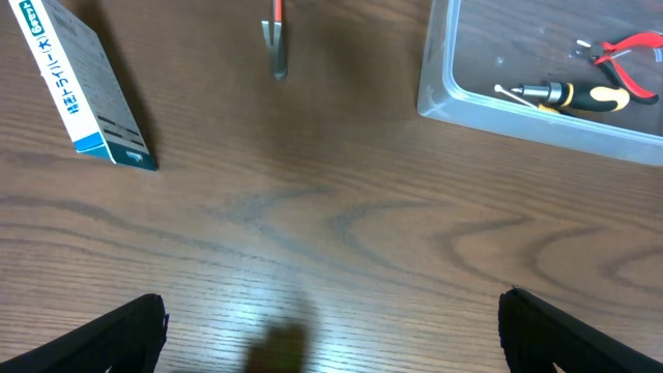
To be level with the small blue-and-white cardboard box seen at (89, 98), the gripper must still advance 18.4 centimetres.
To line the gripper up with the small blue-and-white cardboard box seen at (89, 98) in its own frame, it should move 18.4 centimetres left and 2.1 centimetres up.
